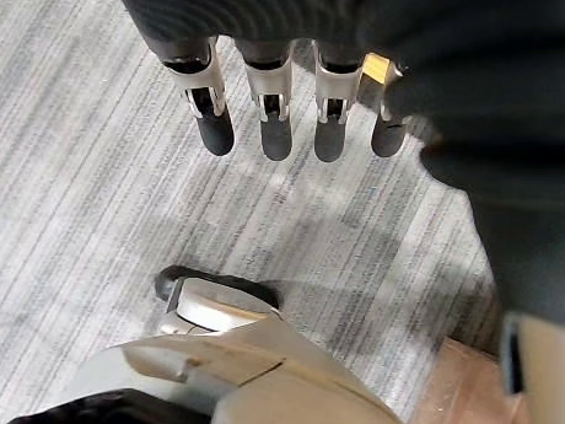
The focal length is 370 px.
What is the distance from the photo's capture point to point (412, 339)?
1.818ft

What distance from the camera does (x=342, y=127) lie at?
16.5 centimetres

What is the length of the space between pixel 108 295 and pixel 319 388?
49.6 centimetres

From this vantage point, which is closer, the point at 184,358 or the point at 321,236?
the point at 184,358

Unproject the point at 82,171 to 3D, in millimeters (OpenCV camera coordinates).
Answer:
(-286, -58, 540)

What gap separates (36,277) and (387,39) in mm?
608

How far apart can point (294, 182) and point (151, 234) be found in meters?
0.221

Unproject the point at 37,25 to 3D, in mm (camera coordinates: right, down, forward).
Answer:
(-353, -269, 545)

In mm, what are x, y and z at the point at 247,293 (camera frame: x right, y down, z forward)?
(-50, 116, 527)

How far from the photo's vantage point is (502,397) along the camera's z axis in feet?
1.519

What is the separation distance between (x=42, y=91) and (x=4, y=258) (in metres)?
0.243

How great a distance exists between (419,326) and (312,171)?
28.9 cm

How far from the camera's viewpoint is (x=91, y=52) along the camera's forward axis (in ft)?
1.795

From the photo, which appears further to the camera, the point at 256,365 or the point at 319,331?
the point at 319,331

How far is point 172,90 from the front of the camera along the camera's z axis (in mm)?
548

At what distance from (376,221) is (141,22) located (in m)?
0.505

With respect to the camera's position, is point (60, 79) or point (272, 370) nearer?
point (272, 370)

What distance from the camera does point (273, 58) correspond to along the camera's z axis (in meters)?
0.118

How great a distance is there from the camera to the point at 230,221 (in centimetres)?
54.3

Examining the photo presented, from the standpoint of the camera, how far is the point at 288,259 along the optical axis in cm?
54.5

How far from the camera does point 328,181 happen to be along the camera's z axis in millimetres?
554
